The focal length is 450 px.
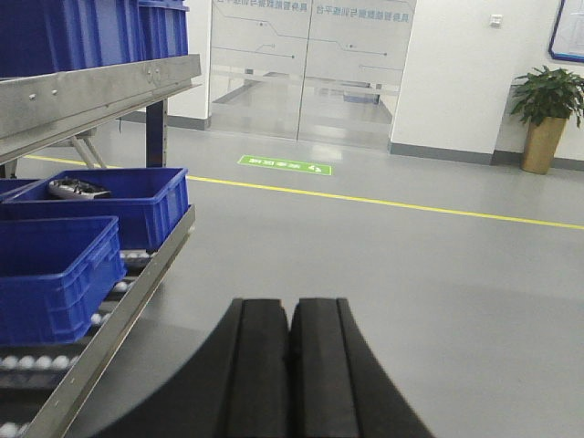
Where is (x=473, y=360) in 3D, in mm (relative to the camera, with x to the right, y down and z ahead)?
(646, 556, 1546)

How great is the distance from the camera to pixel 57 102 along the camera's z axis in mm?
719

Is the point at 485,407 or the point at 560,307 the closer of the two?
the point at 485,407

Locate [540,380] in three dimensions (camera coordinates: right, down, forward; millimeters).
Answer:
(841, 599, 1481)

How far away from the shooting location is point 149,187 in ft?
5.31

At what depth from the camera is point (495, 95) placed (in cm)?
406.7

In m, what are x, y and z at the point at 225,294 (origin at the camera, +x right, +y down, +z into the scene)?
(-0.229, 0.381, 1.781)

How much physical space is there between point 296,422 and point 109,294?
1143 mm

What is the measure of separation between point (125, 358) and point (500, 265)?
180.6 centimetres

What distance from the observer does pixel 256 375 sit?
0.09 m

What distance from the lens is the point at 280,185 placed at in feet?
10.17

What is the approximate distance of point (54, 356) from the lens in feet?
2.96

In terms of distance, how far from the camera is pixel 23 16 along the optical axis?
732mm

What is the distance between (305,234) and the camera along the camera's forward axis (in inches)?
94.20

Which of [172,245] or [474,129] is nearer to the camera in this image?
[172,245]

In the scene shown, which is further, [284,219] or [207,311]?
[284,219]

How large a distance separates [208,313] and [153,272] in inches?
17.29

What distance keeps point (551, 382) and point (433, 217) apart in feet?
4.69

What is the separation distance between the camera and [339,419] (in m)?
0.08

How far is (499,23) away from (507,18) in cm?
7.4

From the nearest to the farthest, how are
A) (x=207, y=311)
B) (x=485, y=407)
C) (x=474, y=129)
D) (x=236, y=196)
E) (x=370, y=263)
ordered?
1. (x=485, y=407)
2. (x=207, y=311)
3. (x=370, y=263)
4. (x=236, y=196)
5. (x=474, y=129)

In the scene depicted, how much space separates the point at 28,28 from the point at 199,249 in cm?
146.1

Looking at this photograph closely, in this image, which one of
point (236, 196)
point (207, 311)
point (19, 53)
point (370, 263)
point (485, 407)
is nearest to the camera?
point (19, 53)
